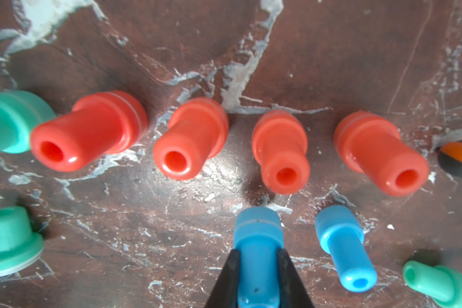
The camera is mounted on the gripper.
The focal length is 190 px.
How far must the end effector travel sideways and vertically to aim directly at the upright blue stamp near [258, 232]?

0.0 centimetres to the left, then 1.4 centimetres up

